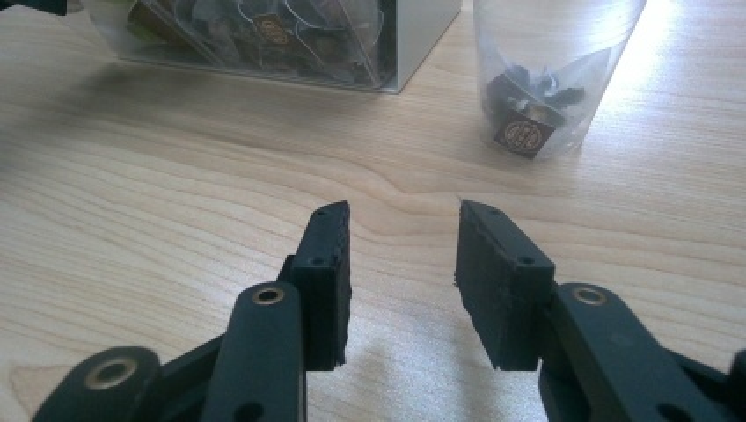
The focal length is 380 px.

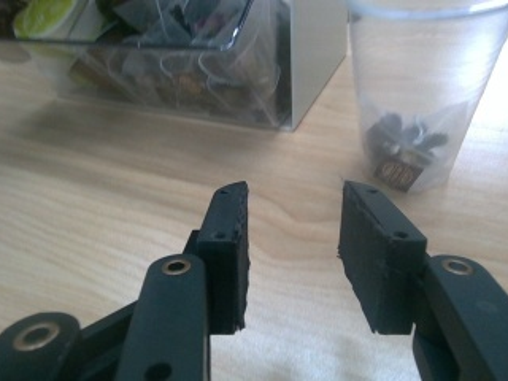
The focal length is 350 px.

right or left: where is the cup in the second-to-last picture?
right

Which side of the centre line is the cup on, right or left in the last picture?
right

